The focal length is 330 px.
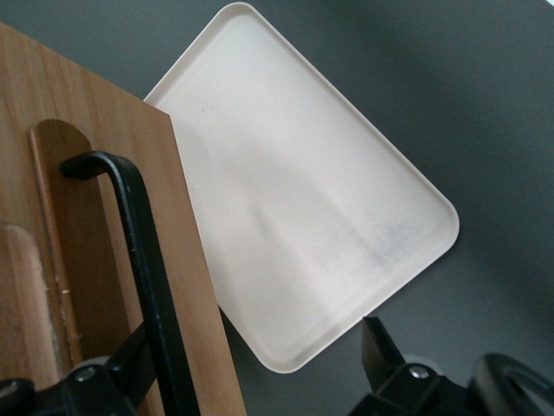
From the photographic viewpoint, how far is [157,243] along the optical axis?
0.14 m

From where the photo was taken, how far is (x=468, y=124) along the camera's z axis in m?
0.33

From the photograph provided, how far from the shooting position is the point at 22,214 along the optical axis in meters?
0.13

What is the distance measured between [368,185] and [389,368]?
277 mm

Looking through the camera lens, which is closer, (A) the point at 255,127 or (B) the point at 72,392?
(B) the point at 72,392

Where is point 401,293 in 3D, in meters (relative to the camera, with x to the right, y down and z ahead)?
(0.127, 0.090, 0.351)

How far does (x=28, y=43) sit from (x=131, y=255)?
0.407ft

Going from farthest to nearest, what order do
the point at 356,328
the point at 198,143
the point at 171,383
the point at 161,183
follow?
the point at 198,143
the point at 356,328
the point at 161,183
the point at 171,383

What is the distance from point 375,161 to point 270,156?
12.1 cm

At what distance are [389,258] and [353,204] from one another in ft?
0.23

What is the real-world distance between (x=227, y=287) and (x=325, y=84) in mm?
266

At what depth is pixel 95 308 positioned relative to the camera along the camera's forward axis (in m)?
0.14

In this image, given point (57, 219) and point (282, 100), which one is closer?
point (57, 219)

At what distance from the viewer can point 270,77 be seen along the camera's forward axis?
1.308 ft

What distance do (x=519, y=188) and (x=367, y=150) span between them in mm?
150

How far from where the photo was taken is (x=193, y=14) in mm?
433

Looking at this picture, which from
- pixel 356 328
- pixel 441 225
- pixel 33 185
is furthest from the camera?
pixel 356 328

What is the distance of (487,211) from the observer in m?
0.33

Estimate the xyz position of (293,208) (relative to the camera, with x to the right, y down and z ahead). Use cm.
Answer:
(1.5, 0.0, 38.7)

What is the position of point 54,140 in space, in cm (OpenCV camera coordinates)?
(-10.5, -3.1, 15.3)

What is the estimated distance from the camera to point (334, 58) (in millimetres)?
376

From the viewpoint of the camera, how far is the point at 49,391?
98 mm
